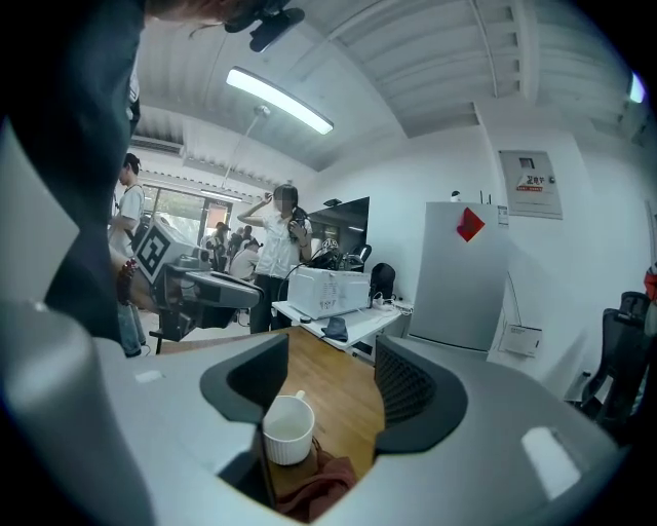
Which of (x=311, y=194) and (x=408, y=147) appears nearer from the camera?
(x=408, y=147)

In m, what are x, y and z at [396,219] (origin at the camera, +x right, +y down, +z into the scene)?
(0.726, -0.449, 1.574)

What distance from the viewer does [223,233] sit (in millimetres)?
3289

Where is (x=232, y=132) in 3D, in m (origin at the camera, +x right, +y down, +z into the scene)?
(-1.479, -1.956, 1.708)

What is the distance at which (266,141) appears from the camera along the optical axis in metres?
2.125

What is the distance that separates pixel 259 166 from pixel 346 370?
417.6 centimetres

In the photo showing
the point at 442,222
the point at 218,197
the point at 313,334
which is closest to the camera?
the point at 313,334

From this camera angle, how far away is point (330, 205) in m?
1.902

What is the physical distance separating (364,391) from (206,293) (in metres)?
0.432

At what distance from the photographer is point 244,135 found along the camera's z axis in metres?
1.809

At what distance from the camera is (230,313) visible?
0.596ft

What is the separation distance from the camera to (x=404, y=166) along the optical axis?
1523 millimetres

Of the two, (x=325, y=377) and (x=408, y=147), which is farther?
(x=408, y=147)

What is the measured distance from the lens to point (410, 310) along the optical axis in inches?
43.95

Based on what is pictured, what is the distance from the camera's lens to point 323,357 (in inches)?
19.29

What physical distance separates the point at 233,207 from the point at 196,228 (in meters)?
1.321

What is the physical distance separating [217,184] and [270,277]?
14.789ft

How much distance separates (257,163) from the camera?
10.080 feet

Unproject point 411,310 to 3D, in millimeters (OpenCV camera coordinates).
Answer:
(648, 400, 1120)

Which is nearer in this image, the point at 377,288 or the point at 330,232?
the point at 377,288

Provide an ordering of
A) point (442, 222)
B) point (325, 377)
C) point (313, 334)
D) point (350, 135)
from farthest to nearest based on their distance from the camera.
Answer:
point (350, 135), point (442, 222), point (313, 334), point (325, 377)

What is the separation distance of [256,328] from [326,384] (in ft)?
2.568

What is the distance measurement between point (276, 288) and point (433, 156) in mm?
1954
